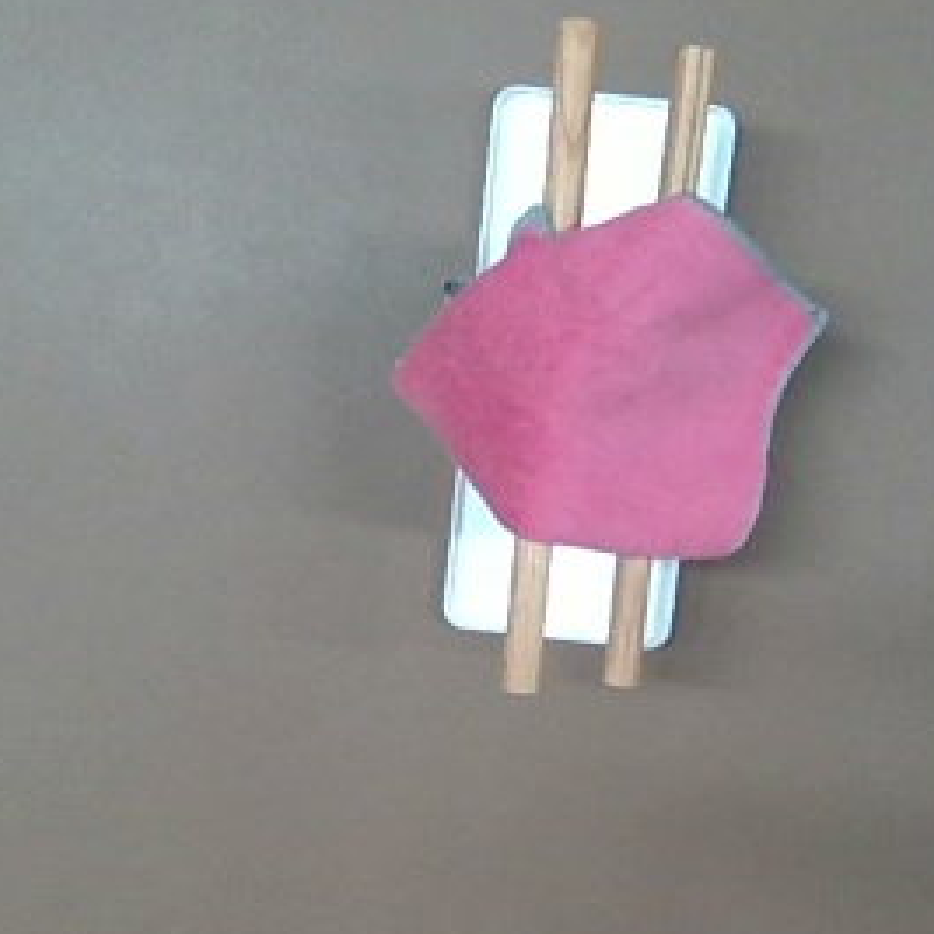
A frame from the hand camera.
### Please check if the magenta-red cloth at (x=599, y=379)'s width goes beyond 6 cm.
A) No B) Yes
B)

